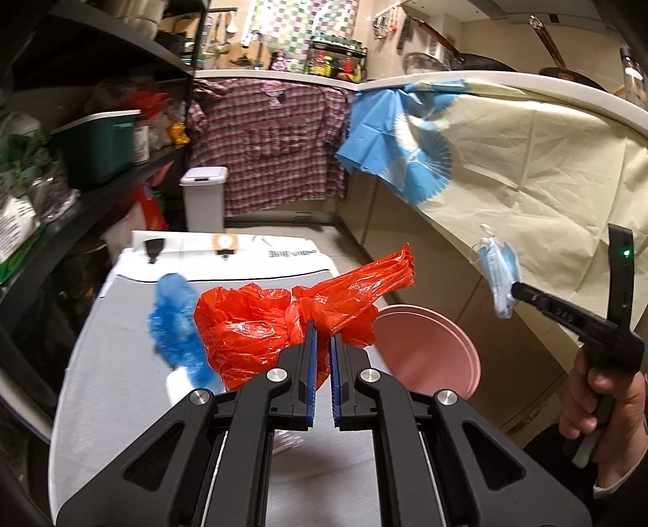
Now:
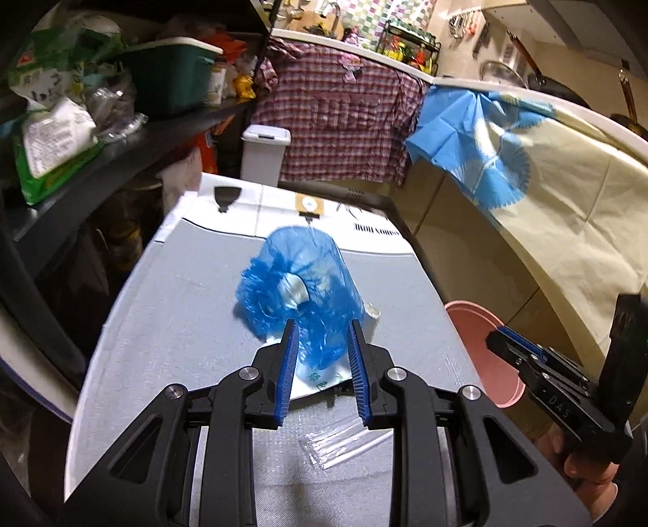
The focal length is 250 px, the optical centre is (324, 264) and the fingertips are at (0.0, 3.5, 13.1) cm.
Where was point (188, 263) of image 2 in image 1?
[122, 312]
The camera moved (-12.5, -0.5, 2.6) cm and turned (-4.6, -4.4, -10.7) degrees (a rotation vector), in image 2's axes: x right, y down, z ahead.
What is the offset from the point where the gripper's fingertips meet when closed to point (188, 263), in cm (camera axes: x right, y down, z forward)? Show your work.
In image 1: (122, 312)
Lens distortion: too large to triangulate
Depth ~ 30.2 cm
Right of the camera ~ -18.4 cm
Down from the camera ~ -0.1 cm
From the fingertips = (right, down, depth) - fingertips = (-18.4, -0.1, 30.2) - (0.0, 3.5, 13.1) = (-18.4, -3.6, 17.1) cm
Between the fingers? no
